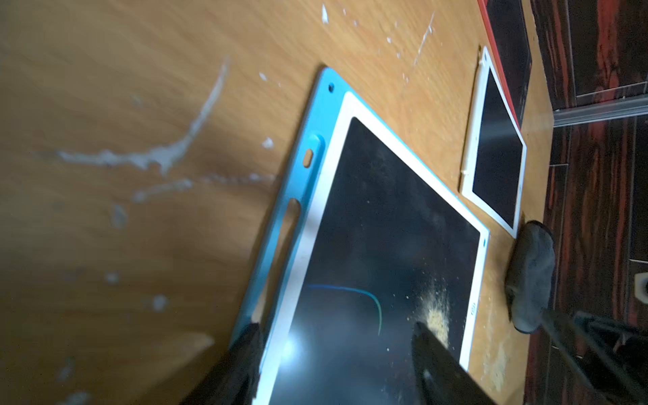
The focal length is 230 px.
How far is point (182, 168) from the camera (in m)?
0.080
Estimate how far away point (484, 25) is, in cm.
25.7
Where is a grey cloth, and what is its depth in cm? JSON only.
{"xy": [532, 265], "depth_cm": 38.7}
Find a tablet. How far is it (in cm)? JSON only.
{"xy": [388, 253], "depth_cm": 15.7}
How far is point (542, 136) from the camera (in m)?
0.529
